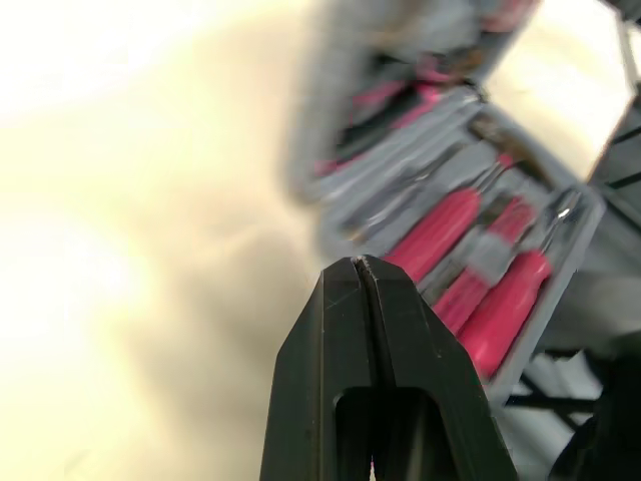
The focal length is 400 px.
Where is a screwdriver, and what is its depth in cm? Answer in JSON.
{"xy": [419, 251], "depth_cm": 19.5}
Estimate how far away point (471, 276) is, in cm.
19.9
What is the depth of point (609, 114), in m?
0.415
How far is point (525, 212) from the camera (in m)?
0.244
